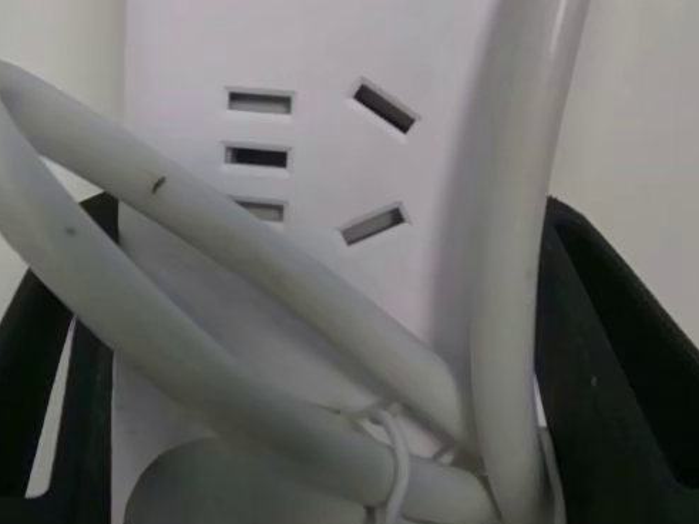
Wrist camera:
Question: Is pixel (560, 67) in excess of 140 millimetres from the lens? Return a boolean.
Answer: false

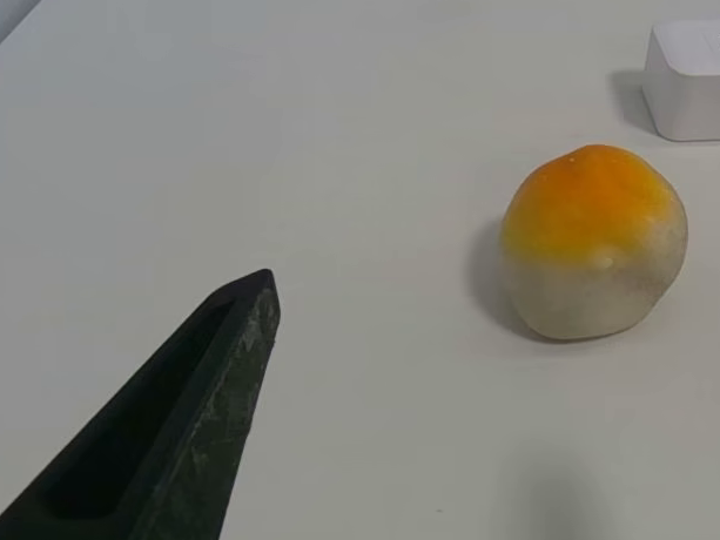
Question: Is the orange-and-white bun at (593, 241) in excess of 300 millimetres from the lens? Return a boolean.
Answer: false

